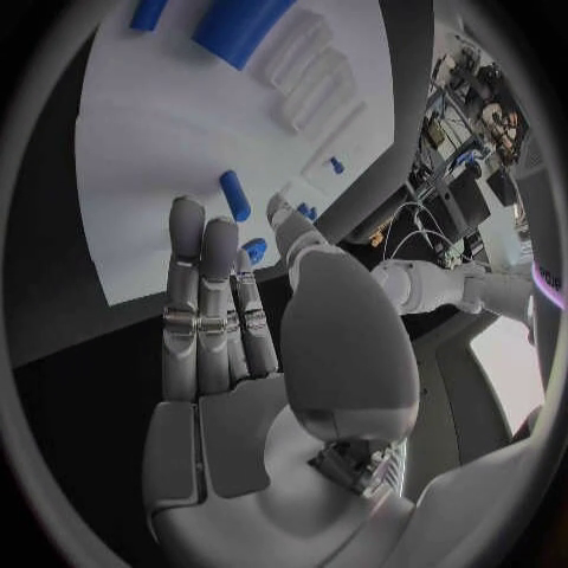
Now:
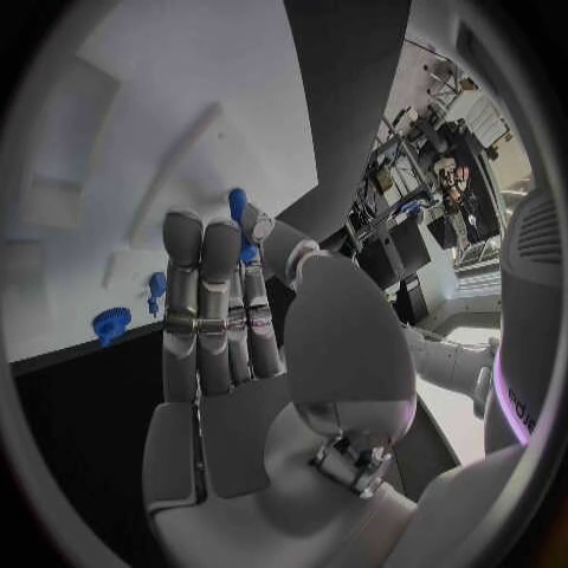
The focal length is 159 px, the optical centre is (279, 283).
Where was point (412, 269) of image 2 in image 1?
[473, 224]
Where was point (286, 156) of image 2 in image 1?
[382, 127]
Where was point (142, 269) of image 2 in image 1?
[296, 198]
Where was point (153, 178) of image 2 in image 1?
[333, 133]
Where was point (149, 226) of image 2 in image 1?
[319, 163]
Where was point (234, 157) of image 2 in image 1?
[363, 128]
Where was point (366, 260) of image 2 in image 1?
[429, 217]
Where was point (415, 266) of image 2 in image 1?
[476, 222]
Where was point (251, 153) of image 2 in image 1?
[369, 125]
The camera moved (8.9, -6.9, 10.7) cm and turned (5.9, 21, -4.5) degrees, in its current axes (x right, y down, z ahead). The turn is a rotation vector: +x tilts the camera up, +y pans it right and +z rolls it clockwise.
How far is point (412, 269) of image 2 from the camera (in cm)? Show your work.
Same point in image 1: (473, 224)
Lens distortion: too large to triangulate
Depth ≈ 91.6 cm
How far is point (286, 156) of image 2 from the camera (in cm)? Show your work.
Same point in image 1: (382, 127)
Lens distortion: too large to triangulate
Depth ≈ 12.7 cm
